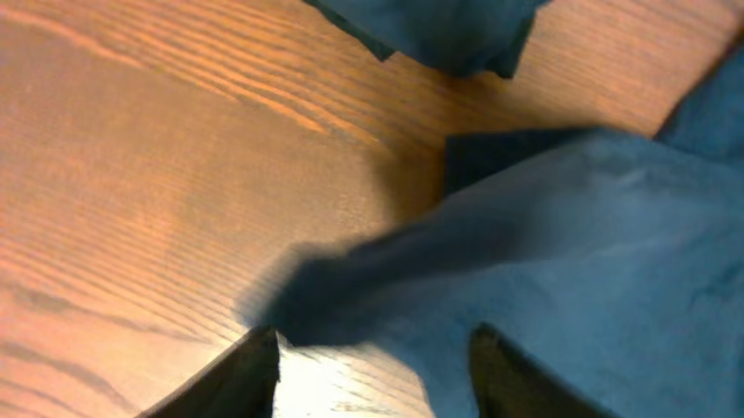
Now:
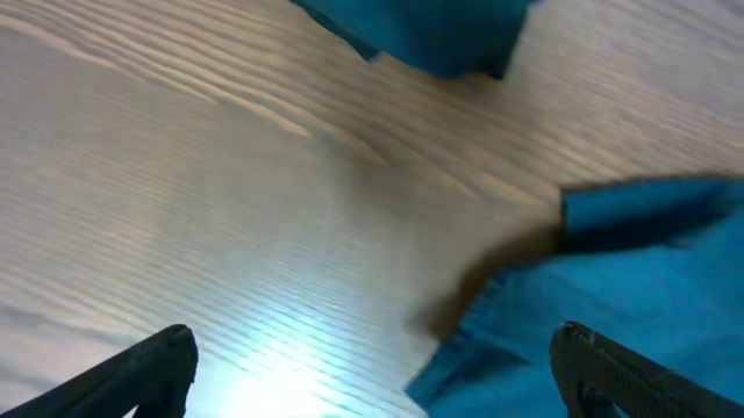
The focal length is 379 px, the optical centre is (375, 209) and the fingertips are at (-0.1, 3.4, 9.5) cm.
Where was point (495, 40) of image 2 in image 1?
[506, 40]
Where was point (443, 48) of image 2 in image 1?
[457, 48]
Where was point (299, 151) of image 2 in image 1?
[313, 146]
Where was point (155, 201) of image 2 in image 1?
[174, 192]
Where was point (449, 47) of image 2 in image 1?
[461, 46]
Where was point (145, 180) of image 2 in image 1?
[166, 172]
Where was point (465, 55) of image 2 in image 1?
[477, 54]
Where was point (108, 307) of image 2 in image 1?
[129, 294]
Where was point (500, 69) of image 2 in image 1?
[509, 69]
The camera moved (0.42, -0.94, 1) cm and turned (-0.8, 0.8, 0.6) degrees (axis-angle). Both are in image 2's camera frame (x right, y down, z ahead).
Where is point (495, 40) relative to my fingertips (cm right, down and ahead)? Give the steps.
Same point in image 1: (506, 40)
Lens distortion: small
With the camera's turn undone = (506, 40) rotated by (0.8, -0.8, -0.6) degrees = (499, 33)
Parallax in y = 33 - 40 = -7 px, too small to triangulate
Depth by eye: about 22.4 cm
Right of the camera: about 7.2 cm
Down from the camera: about -10.1 cm
Offset = (right, down, depth) - fingertips = (7.2, -10.1, 22.4) - (-0.1, 3.4, 9.5) = (7.3, -13.5, 12.9) cm
If I closed now, would that point be between the fingertips? no
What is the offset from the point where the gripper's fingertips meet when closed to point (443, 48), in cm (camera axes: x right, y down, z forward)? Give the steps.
Same point in image 1: (457, 48)
Lens distortion: small
With the camera's turn undone = (457, 48) rotated by (0.8, -0.8, -0.6) degrees = (450, 41)
Parallax in x = 450 - 443 = 7 px, too small to triangulate
Depth by eye: about 22.8 cm
Right of the camera = (x - centre x) * depth / focal length = (443 - 375) * 22.8 / 379 = 4.1 cm
Down from the camera = (y - centre y) * depth / focal length = (48 - 209) * 22.8 / 379 = -9.7 cm
Offset = (right, down, depth) - fingertips = (4.1, -9.7, 22.8) - (-0.1, 3.4, 9.5) = (4.2, -13.1, 13.3) cm
If I closed now, would that point be between the fingertips? no
